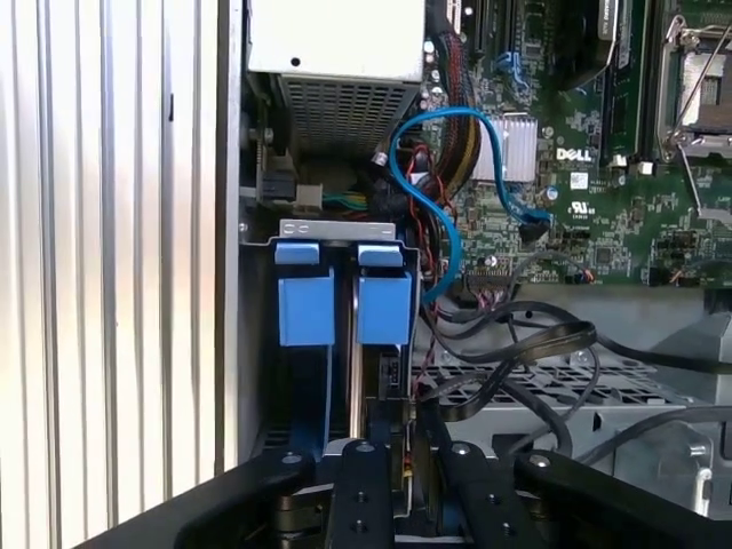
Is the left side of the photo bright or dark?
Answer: The left side is bright, with some areas looking washed out.
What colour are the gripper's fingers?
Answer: The gripper's fingers are mostly black.
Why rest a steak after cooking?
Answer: Resting helps the meat keep more of its juices when it is cut.
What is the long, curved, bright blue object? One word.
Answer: Cable
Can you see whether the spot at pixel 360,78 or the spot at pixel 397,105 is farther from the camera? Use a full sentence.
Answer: Measured from the camera, the farther of the spot at pixel 360,78 and the spot at pixel 397,105 is the spot at pixel 397,105.
